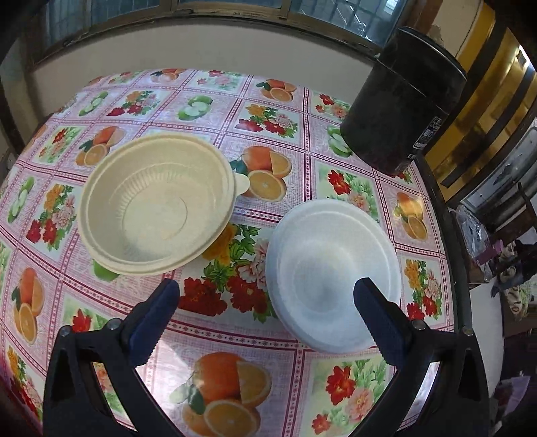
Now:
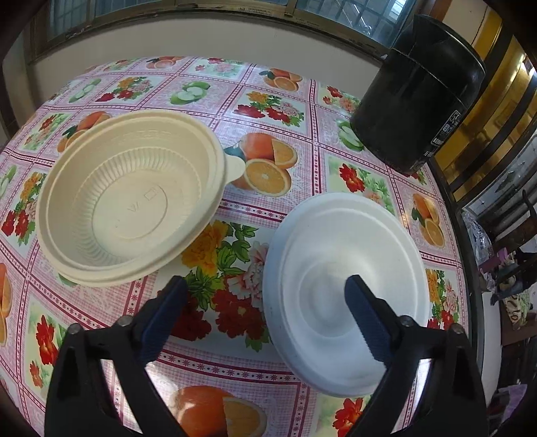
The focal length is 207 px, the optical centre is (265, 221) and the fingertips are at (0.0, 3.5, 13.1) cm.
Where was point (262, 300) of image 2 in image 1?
[265, 283]
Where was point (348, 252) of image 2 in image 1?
[333, 246]
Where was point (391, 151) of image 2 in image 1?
[378, 154]
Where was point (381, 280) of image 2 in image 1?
[361, 268]
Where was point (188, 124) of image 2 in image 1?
[201, 146]
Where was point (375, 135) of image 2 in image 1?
[361, 141]
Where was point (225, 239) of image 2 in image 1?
[235, 237]
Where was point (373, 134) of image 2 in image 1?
[359, 140]
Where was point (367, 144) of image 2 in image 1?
[354, 149]
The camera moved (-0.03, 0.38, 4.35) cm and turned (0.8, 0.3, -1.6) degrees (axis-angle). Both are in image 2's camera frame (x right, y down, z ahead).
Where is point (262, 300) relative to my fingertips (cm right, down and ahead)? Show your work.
Same point in image 1: (265, 283)
Lens distortion: too large to triangulate
Depth ≈ 13.2 cm
Right of the camera ≈ -0.3 cm
Down from the camera ≈ 5.2 cm
Offset = (right, down, depth) - fingertips = (-0.3, 5.2, 13.2) - (0.0, 3.5, 13.1) = (-0.3, 1.7, 0.1) cm
Between the fingers? maybe
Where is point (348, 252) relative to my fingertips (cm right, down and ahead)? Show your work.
Same point in image 1: (333, 246)
Lens distortion: too large to triangulate
Depth ≈ 15.7 cm
Right of the camera ≈ 6.7 cm
Down from the camera ≈ 2.5 cm
Offset = (right, down, depth) - fingertips = (6.7, 2.5, 15.7) - (0.0, 3.5, 13.1) = (6.7, -1.0, 2.6) cm
Between the fingers? no
